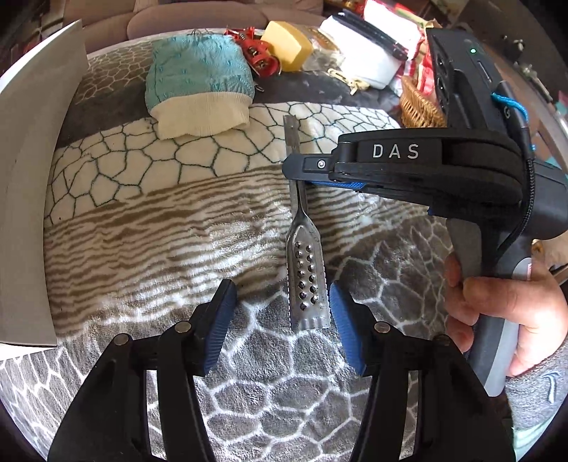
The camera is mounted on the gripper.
Q1. What distance separates the point at 218,210 from the camera?
A1. 143 millimetres

Q2. does the point at 187,243 sit further than 91 millimetres away from the lens
A2. yes

Q3. What's the depth to the point at 111,117?
A3. 155 millimetres

Q4. What's the range from the camera to the point at 242,401?
A4. 94 millimetres

Q5. What's the depth to the point at 404,111?
A5. 285 millimetres

Q6. Based on this photo, what's the distance between the point at 187,243 and the point at 111,117?
A6. 177 millimetres

Q7. Please tell me whether the point at 245,107 or the point at 381,369 is farther from the camera.
A7. the point at 245,107

